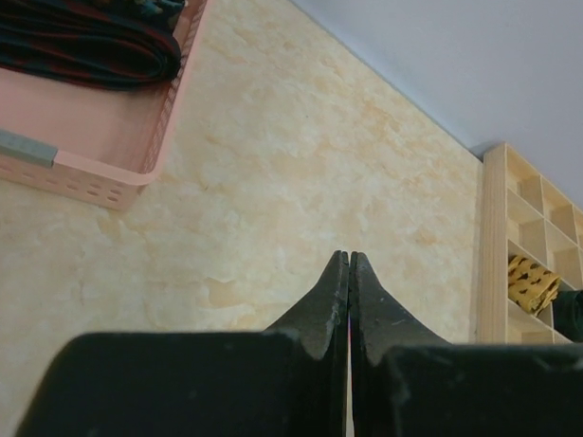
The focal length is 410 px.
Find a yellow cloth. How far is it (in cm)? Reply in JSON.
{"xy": [534, 281], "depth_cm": 60.7}
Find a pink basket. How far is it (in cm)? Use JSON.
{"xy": [93, 133], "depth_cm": 37.1}
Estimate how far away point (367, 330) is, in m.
0.09
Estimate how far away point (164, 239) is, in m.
0.38
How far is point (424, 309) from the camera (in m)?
0.54
